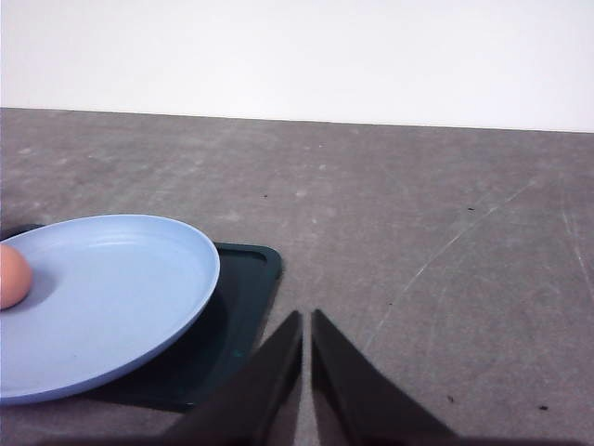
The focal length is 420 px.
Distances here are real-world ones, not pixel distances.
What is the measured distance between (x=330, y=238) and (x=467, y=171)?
0.24 m

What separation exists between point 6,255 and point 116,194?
0.614 feet

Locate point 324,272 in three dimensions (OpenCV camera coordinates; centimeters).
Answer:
(1.6, 4.3, 35.4)

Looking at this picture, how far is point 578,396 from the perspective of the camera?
0.25 meters

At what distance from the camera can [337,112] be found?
0.70 metres

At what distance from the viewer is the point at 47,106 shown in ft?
2.48

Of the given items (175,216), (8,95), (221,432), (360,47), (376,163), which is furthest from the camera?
(8,95)

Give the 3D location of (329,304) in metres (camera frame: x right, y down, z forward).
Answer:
(0.019, 0.063, 0.320)

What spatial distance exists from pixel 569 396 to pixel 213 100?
0.64 m

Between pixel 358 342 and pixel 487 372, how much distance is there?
0.08 metres

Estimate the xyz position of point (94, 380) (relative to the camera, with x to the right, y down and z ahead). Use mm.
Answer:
(-112, 84, 224)

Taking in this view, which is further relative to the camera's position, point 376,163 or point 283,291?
point 376,163

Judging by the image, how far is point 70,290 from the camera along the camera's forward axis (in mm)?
319

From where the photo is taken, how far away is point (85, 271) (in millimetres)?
338

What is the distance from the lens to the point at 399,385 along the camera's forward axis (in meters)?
0.26

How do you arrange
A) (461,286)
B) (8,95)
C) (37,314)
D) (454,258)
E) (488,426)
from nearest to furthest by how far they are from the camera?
(488,426) → (37,314) → (461,286) → (454,258) → (8,95)

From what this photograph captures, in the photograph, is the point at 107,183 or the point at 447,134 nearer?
the point at 107,183

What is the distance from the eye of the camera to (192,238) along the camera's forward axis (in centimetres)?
34.8

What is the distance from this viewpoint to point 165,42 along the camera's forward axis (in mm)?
676

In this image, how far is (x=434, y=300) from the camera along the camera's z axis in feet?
1.06

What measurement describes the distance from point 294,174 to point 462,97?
322 mm

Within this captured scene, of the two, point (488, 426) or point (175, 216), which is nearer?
point (488, 426)

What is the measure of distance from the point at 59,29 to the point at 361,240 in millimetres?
631
